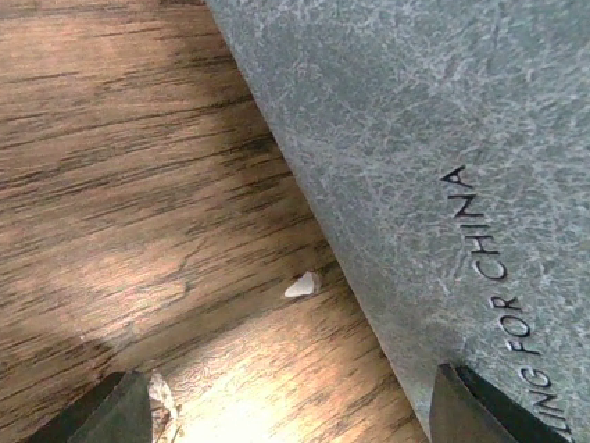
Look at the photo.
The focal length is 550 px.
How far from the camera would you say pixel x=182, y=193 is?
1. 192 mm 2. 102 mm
2
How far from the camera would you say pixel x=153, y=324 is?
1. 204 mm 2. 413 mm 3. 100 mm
3
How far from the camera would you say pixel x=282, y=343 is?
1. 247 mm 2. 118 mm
2
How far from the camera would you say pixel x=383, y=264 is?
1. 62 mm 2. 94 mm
2
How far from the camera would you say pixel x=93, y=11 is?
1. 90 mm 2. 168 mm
1
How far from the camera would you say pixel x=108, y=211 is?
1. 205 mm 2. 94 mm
2
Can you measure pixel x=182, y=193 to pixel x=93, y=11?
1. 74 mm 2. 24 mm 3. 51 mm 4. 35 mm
4
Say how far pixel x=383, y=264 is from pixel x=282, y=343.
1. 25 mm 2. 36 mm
2
